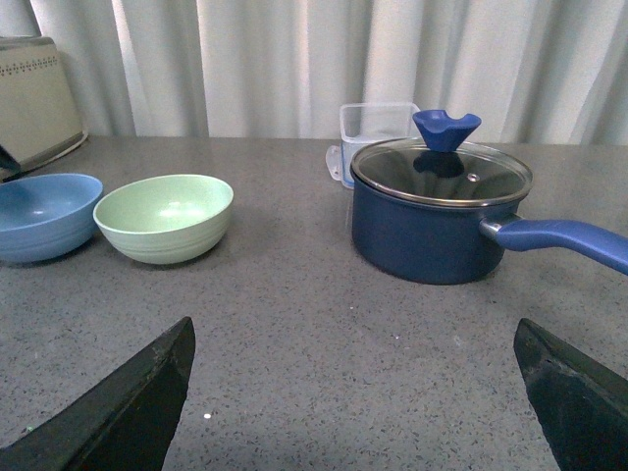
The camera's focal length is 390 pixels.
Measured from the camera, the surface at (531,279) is three hundred seventy-nine millimetres away.
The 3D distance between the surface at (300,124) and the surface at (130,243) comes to five hundred eleven millimetres.
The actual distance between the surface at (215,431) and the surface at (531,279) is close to three hundred sixteen millimetres.
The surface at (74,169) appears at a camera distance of six hundred thirty-seven millimetres.
